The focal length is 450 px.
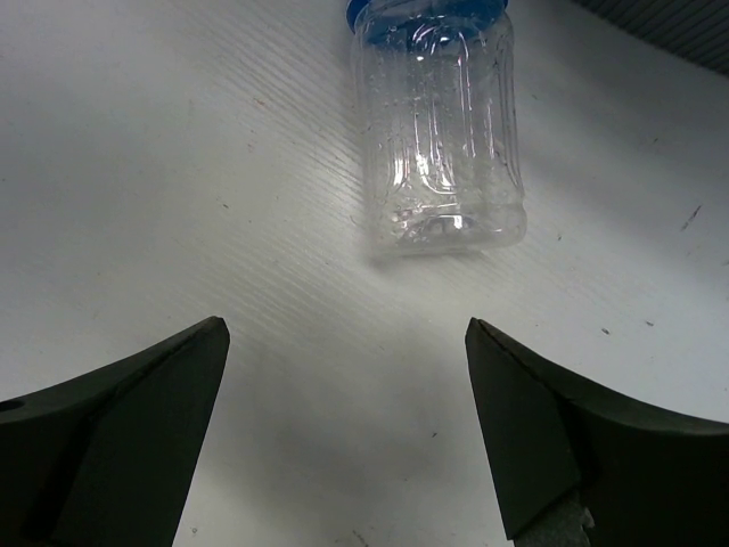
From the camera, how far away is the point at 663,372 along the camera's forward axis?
0.710 ft

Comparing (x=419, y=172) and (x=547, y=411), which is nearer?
(x=547, y=411)

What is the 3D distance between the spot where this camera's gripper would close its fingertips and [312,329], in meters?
0.071

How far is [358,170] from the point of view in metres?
0.213

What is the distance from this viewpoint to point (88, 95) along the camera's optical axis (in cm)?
21.2

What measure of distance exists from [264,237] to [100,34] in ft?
0.408

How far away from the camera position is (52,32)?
0.691 ft

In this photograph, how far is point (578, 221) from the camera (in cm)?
21.3

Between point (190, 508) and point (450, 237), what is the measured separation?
187 mm

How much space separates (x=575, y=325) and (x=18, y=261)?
27.5 centimetres

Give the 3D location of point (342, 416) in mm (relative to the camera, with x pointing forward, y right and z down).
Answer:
(220, -11, 67)

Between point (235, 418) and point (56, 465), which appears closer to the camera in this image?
point (56, 465)

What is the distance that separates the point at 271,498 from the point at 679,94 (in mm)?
279

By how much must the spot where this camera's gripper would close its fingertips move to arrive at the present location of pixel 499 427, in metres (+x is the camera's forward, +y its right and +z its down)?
(-0.033, 0.042, 0.022)

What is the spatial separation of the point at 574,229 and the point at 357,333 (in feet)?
0.381

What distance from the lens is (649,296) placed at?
215 millimetres

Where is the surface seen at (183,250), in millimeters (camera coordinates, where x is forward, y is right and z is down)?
(216, -88, -15)

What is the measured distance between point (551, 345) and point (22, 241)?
0.264 meters

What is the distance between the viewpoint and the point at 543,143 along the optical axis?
8.32 inches

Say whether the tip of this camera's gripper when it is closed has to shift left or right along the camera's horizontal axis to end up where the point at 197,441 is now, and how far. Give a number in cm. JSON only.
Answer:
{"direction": "left", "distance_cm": 4.2}

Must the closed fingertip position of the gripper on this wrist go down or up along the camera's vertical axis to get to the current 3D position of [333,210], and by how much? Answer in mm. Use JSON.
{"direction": "up", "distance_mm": 50}

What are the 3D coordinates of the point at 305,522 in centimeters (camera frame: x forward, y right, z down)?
(22.3, -3.0, 12.2)

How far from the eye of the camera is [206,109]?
21.2 centimetres

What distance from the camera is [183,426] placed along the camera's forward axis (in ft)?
0.380
